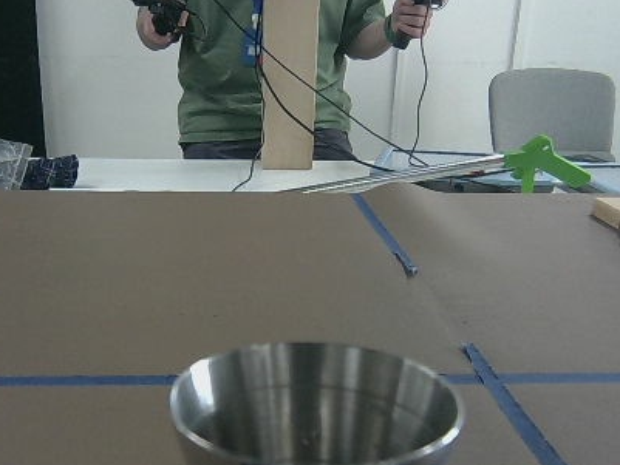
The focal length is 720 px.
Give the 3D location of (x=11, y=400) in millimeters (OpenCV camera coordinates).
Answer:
(-145, 82, 337)

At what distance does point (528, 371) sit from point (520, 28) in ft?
8.265

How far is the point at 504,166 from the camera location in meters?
1.074

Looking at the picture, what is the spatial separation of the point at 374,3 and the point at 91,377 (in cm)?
153.0

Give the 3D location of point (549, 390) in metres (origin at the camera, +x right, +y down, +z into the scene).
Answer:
(0.122, 0.081, 0.375)

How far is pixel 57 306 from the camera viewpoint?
0.448 m

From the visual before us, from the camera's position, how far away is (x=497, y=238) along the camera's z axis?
2.049 ft

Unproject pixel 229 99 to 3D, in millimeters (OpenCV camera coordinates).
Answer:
(-184, -302, 1644)

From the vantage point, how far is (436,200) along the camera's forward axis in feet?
2.450

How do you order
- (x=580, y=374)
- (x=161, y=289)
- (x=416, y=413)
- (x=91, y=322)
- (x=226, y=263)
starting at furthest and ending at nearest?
(x=226, y=263), (x=161, y=289), (x=91, y=322), (x=580, y=374), (x=416, y=413)

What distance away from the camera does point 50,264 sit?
51.9 centimetres

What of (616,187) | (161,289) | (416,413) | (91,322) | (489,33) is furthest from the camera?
(489,33)

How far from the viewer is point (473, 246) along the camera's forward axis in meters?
0.603

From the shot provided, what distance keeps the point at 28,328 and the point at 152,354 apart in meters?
0.085

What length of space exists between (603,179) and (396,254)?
2.539 ft

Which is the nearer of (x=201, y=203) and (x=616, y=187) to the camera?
(x=201, y=203)

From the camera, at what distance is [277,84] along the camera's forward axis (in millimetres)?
1315

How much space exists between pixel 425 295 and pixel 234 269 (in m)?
0.139

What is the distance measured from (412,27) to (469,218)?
0.994 meters

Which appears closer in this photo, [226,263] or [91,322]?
[91,322]

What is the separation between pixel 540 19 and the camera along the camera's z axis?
2700 millimetres

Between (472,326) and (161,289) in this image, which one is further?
(161,289)

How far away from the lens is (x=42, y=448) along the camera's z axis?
301mm
